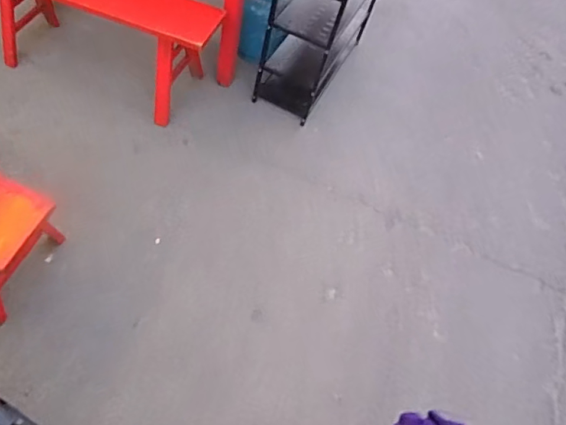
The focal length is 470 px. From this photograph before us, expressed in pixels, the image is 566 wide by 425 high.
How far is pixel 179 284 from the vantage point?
1.426 meters

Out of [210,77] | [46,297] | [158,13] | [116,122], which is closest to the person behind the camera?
[46,297]

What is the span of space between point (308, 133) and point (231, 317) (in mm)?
736

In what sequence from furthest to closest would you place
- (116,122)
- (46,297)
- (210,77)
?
(210,77) > (116,122) > (46,297)

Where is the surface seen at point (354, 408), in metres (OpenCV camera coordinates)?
(0.168, 0.498, 1.354)

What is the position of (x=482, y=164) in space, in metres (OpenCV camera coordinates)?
(0.699, -0.186, 1.861)

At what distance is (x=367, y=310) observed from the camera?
1513 mm

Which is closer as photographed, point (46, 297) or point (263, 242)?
point (46, 297)

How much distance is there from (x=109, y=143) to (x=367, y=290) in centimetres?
99.3

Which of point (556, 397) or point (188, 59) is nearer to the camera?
point (556, 397)

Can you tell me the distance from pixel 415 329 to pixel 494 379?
0.731ft

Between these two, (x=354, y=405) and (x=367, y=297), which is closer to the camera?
(x=354, y=405)

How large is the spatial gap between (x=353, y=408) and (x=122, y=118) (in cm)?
118.0

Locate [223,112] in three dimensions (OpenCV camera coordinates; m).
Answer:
(-0.230, -0.380, 1.747)

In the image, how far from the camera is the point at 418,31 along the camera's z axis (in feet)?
7.475

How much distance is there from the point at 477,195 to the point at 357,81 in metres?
0.588

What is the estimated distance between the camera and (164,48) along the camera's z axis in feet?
4.901

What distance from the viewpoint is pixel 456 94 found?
2.016 meters

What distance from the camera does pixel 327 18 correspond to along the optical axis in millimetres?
1573

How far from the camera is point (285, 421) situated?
1325 mm

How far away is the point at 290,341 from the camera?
139.6 cm

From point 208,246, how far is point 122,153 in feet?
1.564

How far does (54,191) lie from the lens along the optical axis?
4.888 feet
